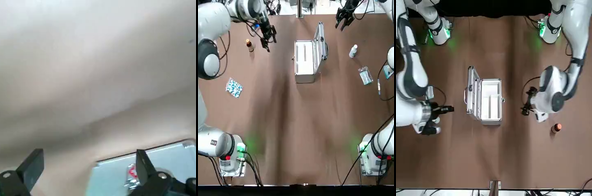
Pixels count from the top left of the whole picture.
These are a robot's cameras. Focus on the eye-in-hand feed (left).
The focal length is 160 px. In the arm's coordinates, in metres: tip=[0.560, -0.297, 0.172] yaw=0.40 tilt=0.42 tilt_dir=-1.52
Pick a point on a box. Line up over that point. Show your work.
Box: at (168, 161)
Going straight down, the gripper lands at: (109, 83)
Offset right in the image ≈ 0.122 m
Offset up in the image ≈ -0.134 m
Image right, in the arm's axes = (cos(yaw), sin(yaw)) = (cos(0.40), sin(0.40)) = (0.921, 0.389)
Image up, in the arm's axes = (-sin(yaw), cos(yaw)) = (-0.389, 0.921)
Move = offset right * image right + offset up * image up = 0.122 * (0.921, 0.389) + (-0.134) * (-0.389, 0.921) = (0.164, -0.076) m
Goal = tip + move = (0.560, -0.297) + (0.164, -0.076) = (0.724, -0.373) m
Length of the move = sqrt(0.164^2 + (-0.076)^2) = 0.181 m
Lined up already (within 0.02 m)? 0.181 >= 0.02, so no
